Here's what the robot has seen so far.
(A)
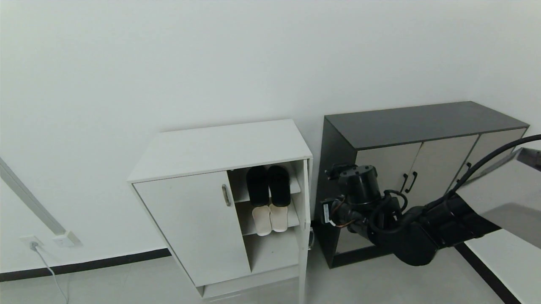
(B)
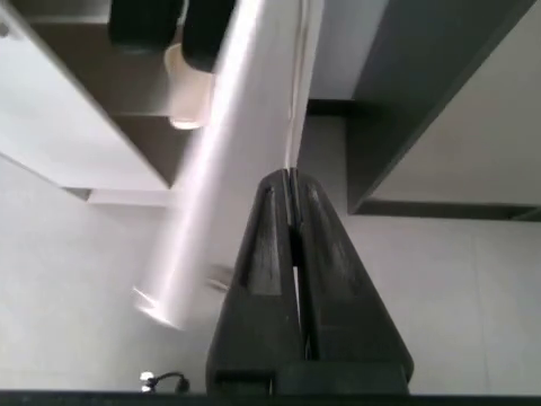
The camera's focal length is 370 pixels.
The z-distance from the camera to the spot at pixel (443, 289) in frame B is 93.4 cm.
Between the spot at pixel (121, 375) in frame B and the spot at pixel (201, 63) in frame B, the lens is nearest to the spot at pixel (201, 63) in frame B.
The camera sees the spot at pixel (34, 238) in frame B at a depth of 100.6 cm.
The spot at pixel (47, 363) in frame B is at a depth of 94.2 cm.
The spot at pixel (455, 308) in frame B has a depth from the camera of 92.2 cm.
